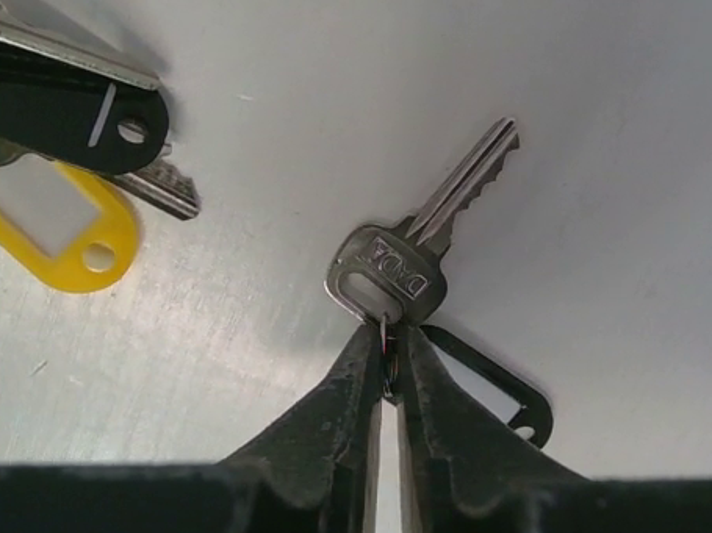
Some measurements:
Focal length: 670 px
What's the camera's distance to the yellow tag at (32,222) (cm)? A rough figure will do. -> 14 cm.
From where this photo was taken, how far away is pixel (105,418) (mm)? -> 159 mm.
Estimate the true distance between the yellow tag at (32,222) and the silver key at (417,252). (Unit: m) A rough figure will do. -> 0.08 m.
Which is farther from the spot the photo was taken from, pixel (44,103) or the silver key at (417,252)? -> The silver key at (417,252).
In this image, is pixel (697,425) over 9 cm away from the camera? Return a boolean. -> True
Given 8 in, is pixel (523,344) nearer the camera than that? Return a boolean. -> True
